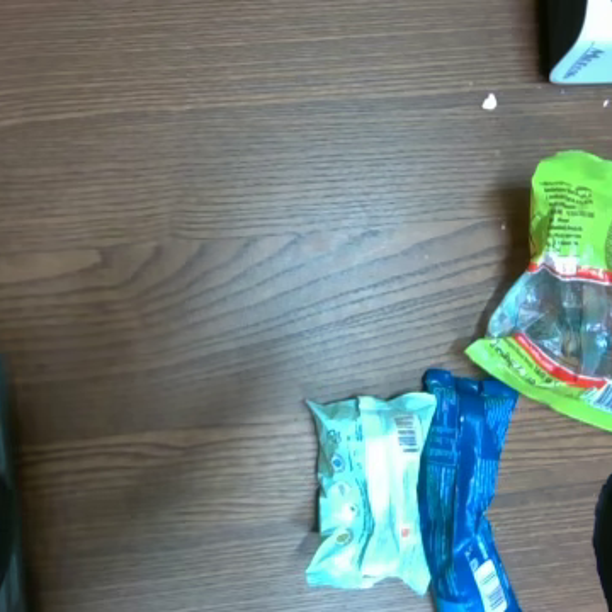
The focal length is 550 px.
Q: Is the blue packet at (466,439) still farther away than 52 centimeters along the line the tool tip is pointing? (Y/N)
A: N
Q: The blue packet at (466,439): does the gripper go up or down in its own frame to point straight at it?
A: down
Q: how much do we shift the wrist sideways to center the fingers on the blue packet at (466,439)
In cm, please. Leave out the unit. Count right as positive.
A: 11.0
